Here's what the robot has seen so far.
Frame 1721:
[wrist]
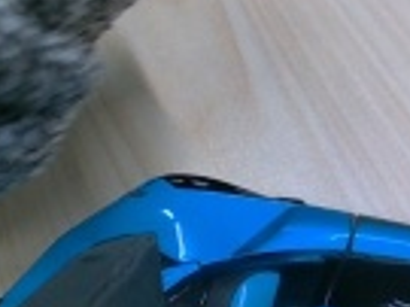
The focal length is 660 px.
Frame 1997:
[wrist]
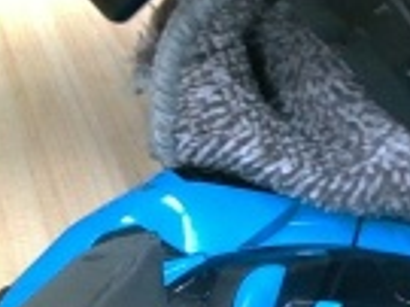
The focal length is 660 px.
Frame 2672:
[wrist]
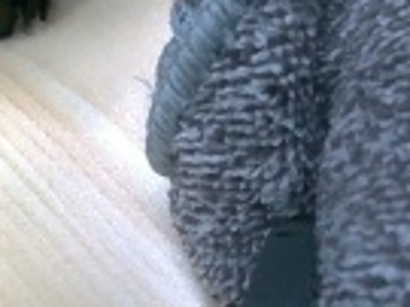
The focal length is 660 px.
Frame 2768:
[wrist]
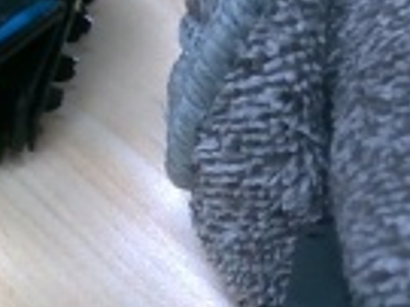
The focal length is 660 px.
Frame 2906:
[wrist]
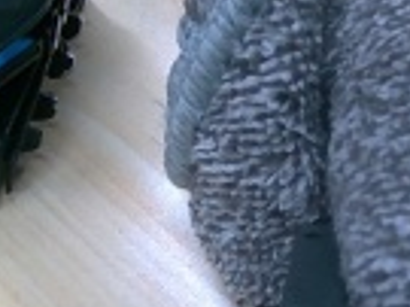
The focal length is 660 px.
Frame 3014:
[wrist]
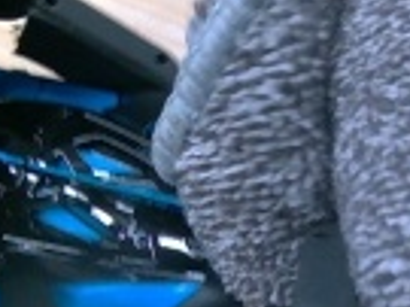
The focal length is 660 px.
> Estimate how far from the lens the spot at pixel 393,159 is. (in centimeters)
7.5 cm
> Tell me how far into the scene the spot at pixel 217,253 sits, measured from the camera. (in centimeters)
10.1 cm
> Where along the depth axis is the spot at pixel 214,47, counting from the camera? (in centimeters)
9.5 cm
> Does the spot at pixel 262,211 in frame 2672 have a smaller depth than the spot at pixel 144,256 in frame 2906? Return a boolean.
true
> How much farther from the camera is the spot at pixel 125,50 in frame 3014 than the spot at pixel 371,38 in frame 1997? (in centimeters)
6.1 cm
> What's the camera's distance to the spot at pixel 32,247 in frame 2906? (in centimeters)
13.8 cm
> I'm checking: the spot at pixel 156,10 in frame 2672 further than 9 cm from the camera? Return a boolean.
true
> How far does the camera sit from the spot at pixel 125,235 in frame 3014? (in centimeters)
13.9 cm
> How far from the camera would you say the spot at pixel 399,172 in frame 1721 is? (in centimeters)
15.3 cm
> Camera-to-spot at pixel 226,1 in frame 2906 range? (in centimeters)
9.4 cm
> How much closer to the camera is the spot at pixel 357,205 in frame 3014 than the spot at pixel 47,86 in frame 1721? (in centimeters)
4.2 cm
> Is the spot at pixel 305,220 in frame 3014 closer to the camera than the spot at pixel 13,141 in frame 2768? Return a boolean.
true
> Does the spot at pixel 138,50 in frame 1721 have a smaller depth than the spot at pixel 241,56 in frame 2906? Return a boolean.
false
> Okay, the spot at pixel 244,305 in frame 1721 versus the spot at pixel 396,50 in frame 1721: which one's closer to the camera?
the spot at pixel 244,305 in frame 1721
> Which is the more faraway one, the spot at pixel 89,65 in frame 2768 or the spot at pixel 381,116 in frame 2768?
the spot at pixel 89,65 in frame 2768
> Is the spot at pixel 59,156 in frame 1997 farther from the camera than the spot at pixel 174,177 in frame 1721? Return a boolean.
true
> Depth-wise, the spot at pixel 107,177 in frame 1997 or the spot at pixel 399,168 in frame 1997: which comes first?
the spot at pixel 399,168 in frame 1997
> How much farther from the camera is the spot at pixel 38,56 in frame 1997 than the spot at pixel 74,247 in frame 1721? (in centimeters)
9.1 cm
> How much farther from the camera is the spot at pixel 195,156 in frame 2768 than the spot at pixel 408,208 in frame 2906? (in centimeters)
3.0 cm
